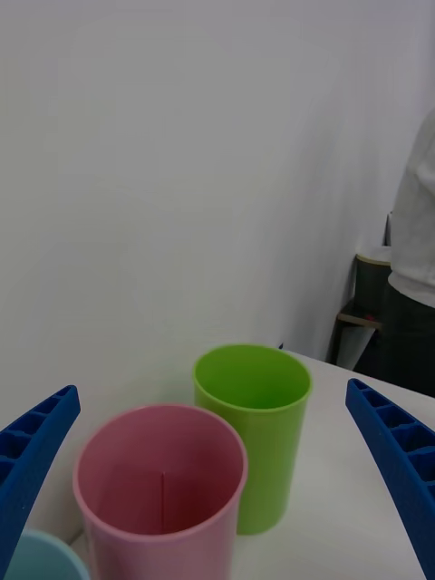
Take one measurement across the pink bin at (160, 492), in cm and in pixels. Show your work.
True size ≈ 14.3 cm
Opposite edges: (74, 492), (241, 492)
Size in the image = 241 − 74 = 167 px
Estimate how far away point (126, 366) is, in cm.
52.1
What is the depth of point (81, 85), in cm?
37.5
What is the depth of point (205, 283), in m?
0.650
